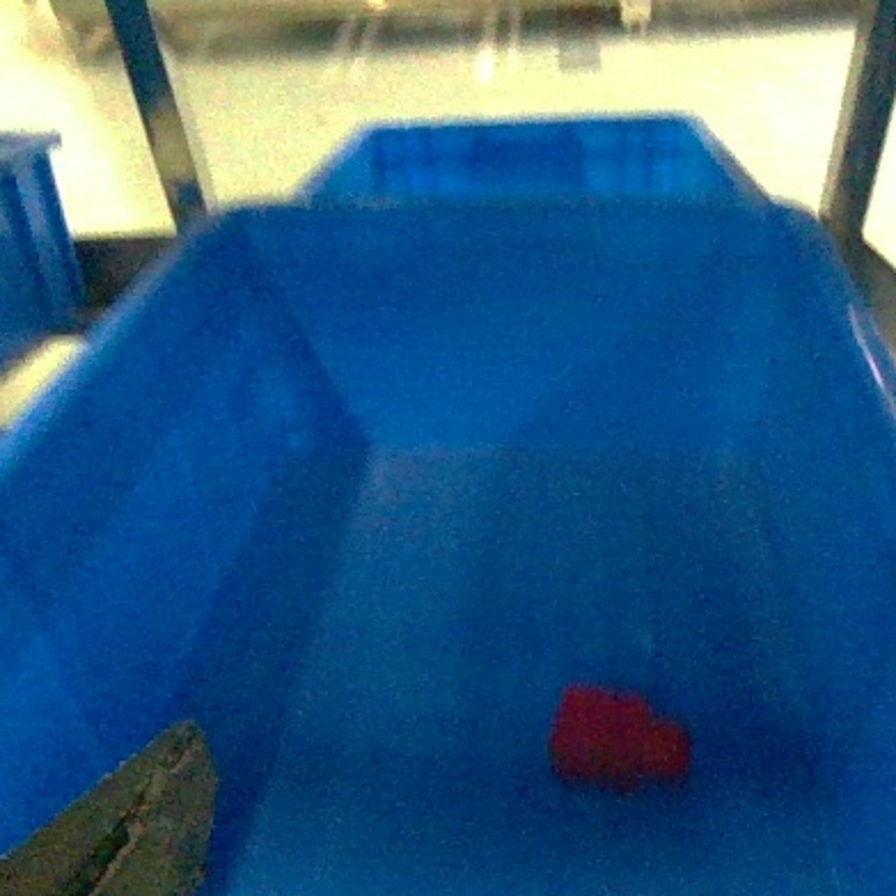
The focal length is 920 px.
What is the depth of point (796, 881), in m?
0.366
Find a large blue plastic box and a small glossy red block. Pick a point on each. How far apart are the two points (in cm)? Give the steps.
Large blue plastic box: at (53, 557), depth ~ 33.3 cm
Small glossy red block: at (622, 736), depth ~ 39.9 cm
Offset across the image ~ 22.8 cm
Depth offset = 39.9 - 33.3 = 6.6 cm
Distance = sqrt(offset across the image**2 + depth offset**2) = sqrt(22.8**2 + 6.6**2) = 23.7 cm
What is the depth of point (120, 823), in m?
0.081
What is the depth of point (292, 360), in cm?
56.2
